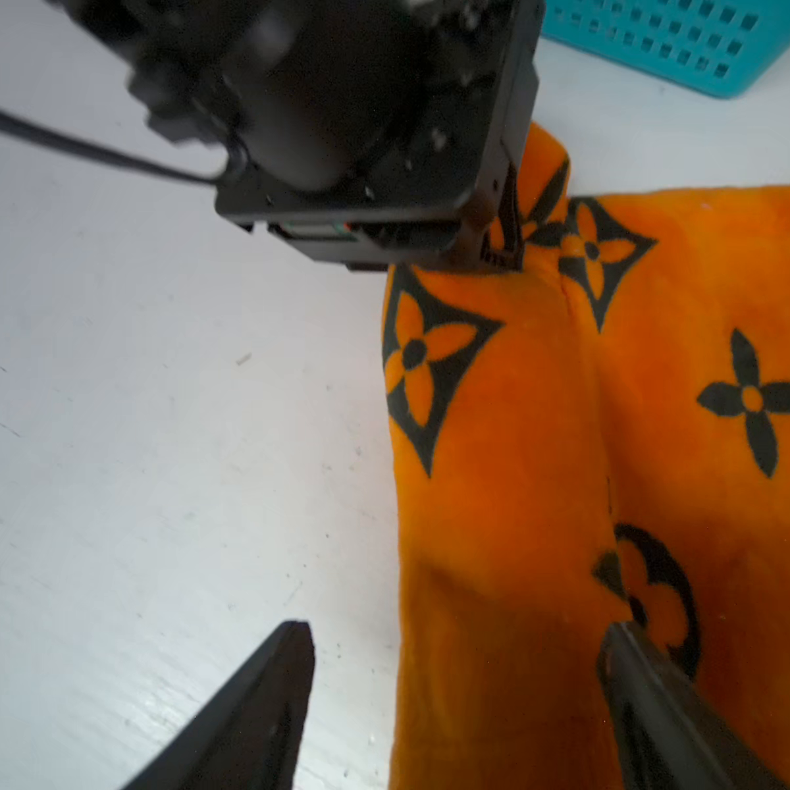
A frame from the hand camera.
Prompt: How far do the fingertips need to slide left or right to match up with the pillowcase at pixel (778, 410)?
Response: right: 13.9 cm

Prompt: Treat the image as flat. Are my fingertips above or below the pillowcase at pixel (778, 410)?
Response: below

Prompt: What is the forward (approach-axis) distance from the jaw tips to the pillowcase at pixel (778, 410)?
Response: 10.5 cm

